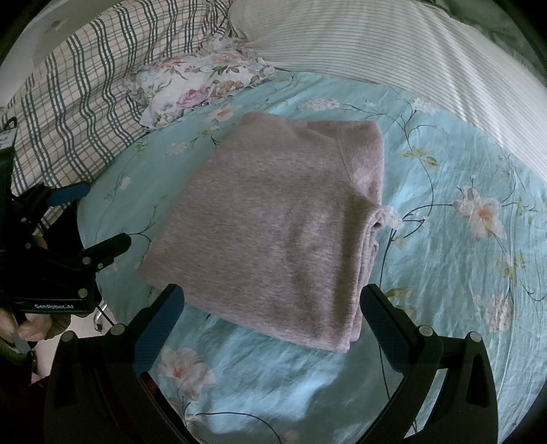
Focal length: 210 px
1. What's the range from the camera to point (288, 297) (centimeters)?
16.1 centimeters
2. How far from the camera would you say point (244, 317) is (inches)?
6.1 inches
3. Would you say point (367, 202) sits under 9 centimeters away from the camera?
no
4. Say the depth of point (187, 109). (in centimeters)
50.9 centimeters
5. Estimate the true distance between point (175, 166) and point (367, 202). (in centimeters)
33.3 centimeters
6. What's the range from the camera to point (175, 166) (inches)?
14.0 inches
